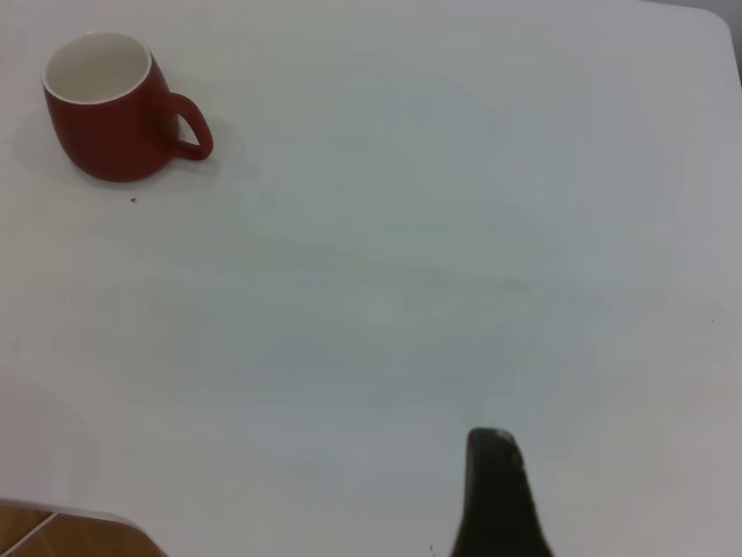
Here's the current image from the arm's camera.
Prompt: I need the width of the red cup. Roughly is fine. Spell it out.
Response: nine centimetres

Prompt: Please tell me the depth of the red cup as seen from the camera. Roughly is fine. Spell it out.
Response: fifty-two centimetres

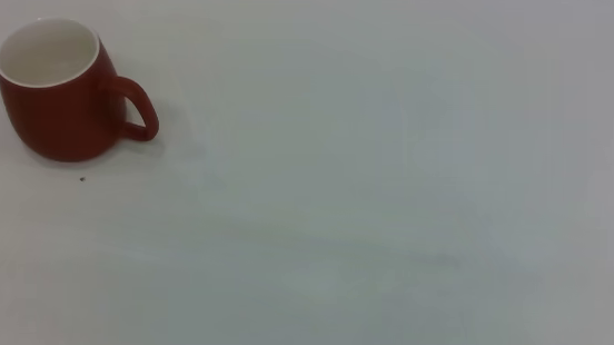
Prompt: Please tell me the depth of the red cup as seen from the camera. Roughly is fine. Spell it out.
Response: fifty-one centimetres

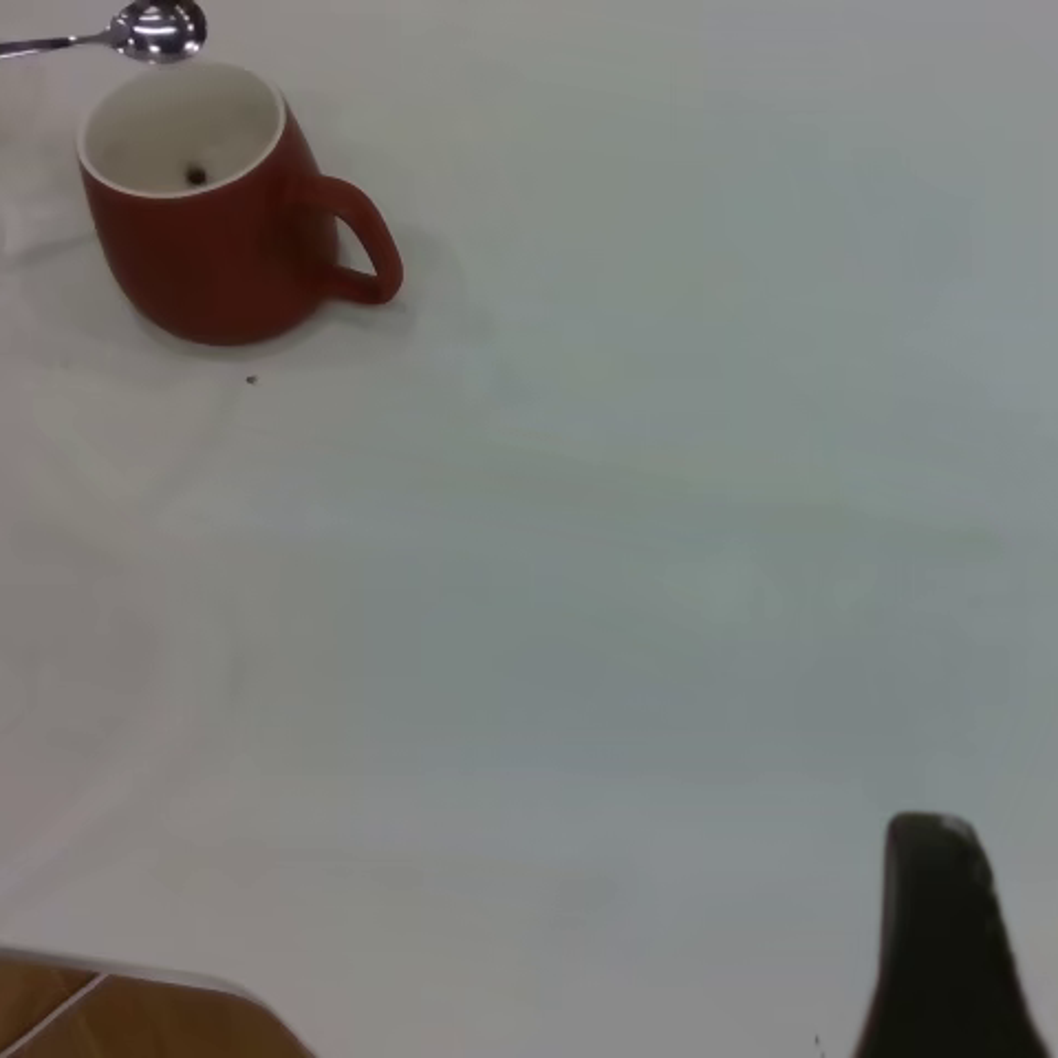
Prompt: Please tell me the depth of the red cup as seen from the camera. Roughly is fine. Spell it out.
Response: fifty-two centimetres

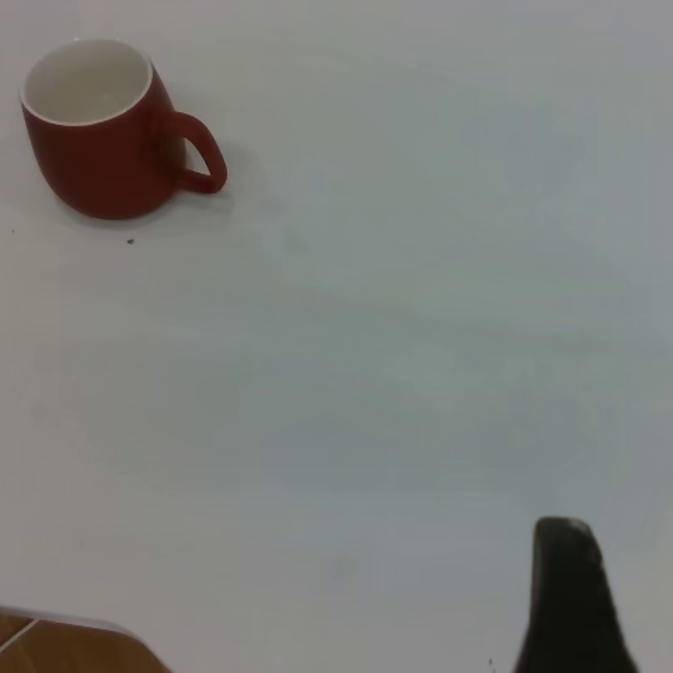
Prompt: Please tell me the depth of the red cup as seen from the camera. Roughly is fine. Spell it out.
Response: fifty-one centimetres

